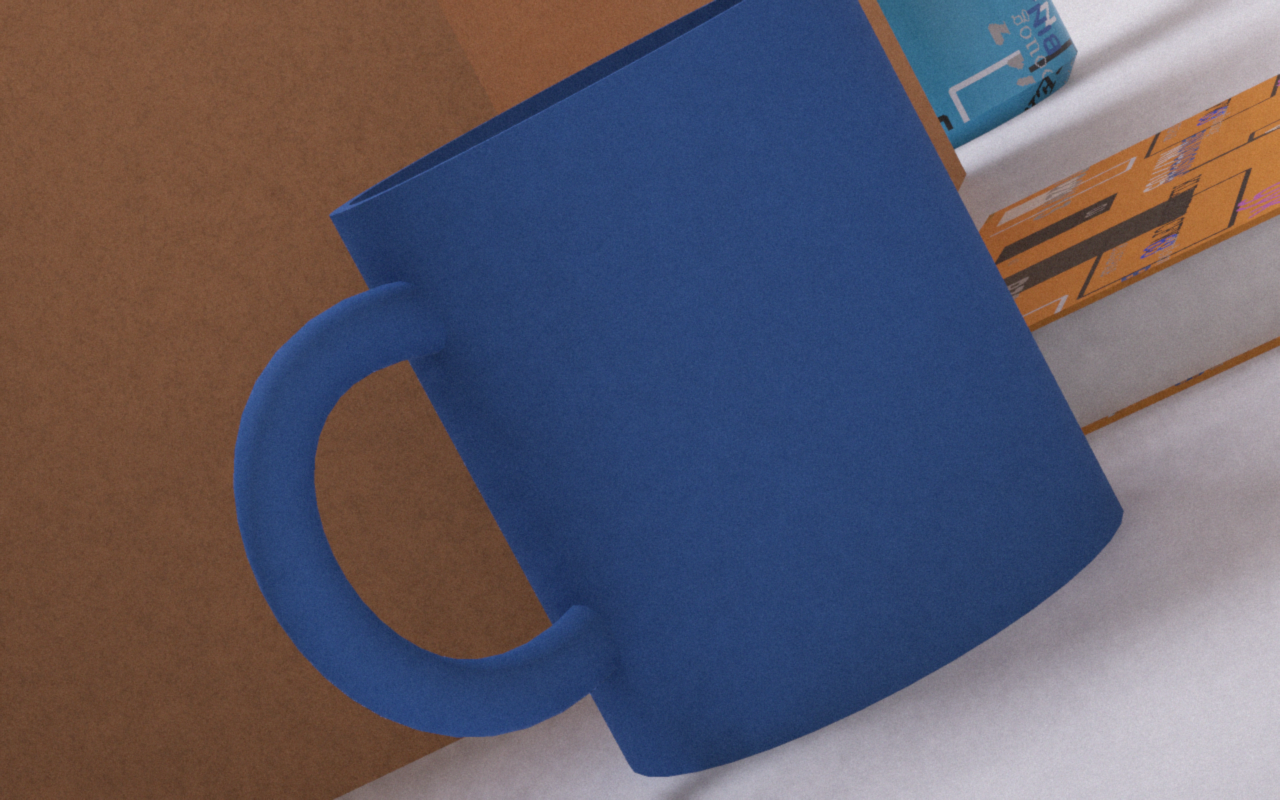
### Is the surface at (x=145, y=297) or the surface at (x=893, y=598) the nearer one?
surface at (x=893, y=598)

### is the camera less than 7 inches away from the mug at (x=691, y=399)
no

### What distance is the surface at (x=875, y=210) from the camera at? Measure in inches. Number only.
17.2

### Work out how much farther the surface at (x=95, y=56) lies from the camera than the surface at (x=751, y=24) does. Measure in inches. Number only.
4.0

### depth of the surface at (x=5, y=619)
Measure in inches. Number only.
21.9

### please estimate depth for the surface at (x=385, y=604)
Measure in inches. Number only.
21.5

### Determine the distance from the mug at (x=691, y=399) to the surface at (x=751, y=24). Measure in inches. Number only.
1.8

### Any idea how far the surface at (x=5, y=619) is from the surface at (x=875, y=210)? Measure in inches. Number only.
7.3

